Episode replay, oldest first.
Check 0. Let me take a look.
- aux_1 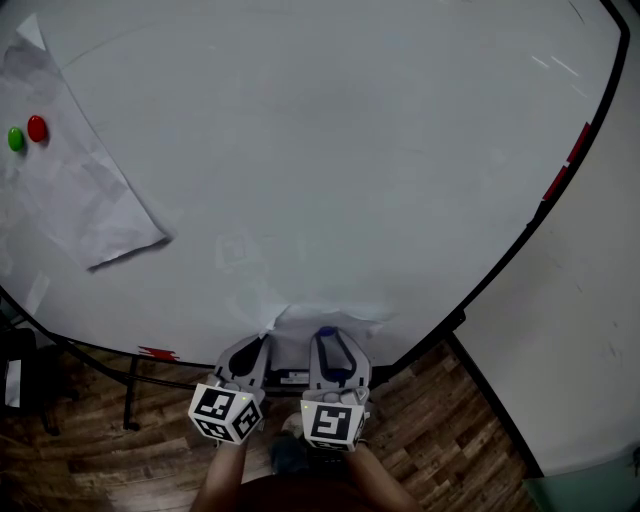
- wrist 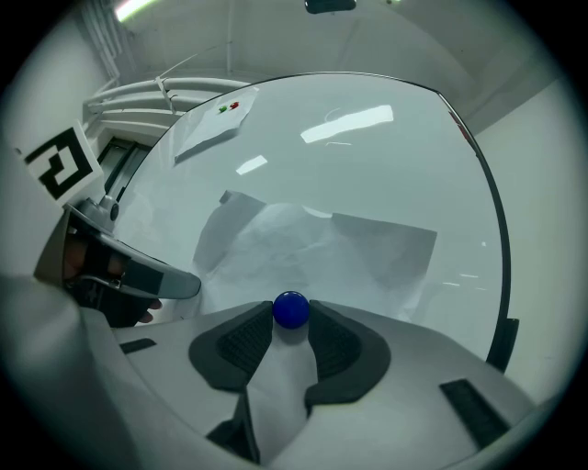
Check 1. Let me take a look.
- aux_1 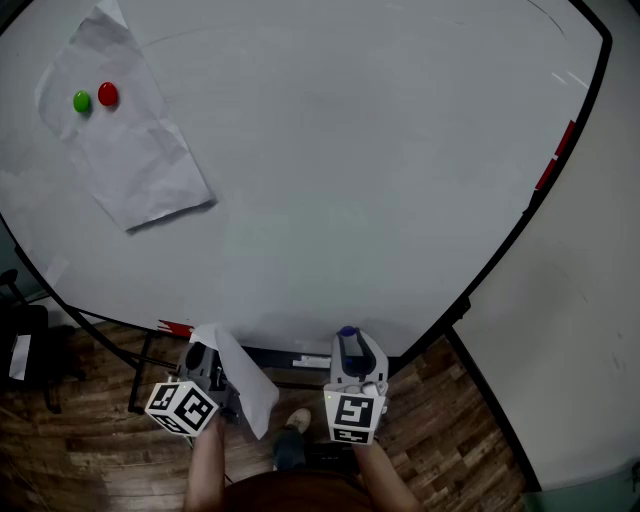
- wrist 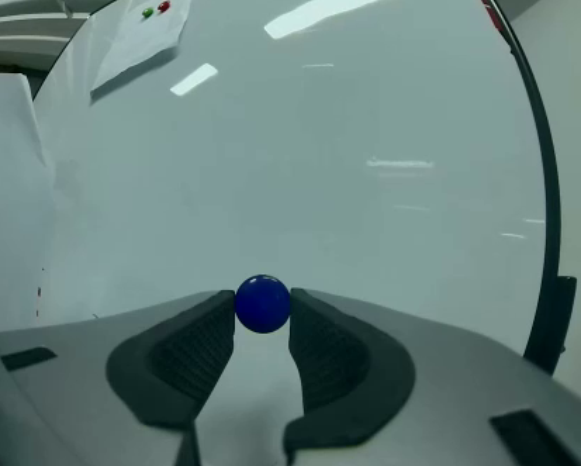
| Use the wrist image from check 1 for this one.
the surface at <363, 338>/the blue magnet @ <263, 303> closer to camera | the surface at <363, 338> |
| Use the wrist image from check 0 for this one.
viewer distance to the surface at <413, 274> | 9 centimetres |
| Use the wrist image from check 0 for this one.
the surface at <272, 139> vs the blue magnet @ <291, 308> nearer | the blue magnet @ <291, 308> |
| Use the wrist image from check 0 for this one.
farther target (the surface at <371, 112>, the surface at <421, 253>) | the surface at <371, 112> |
